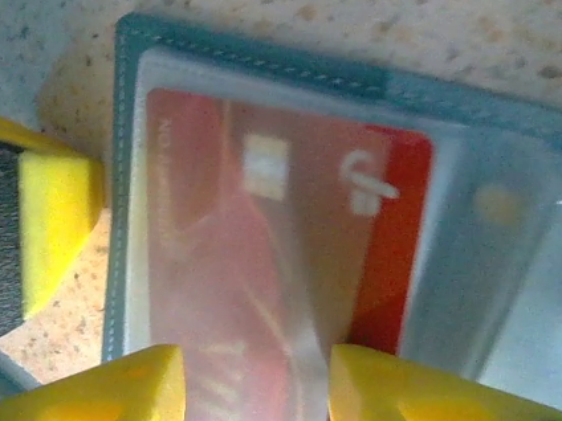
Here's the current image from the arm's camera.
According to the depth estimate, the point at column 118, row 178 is 12.1cm from the camera.
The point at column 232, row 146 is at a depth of 10.1cm.
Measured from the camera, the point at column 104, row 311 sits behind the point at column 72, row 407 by 7.6cm.
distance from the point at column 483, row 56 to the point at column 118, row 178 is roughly 8.2cm
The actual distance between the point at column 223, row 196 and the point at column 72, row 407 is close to 4.9cm.
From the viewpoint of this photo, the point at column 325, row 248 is 9.8cm away.
